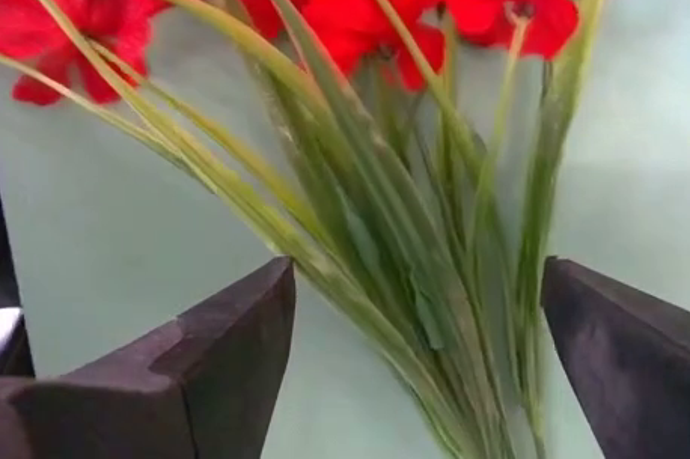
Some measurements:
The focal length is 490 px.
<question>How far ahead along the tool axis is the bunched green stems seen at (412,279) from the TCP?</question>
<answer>0.5in</answer>
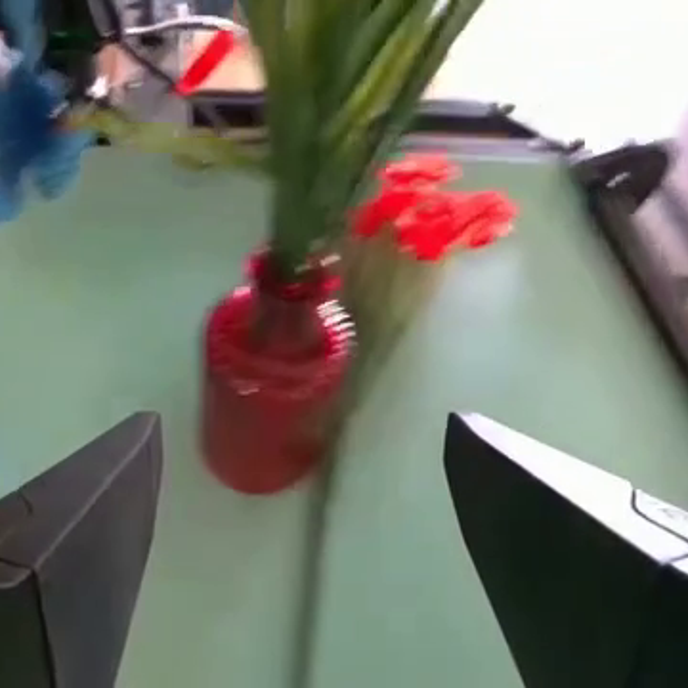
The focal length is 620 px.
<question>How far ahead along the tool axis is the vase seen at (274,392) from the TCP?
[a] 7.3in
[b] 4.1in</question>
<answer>b</answer>
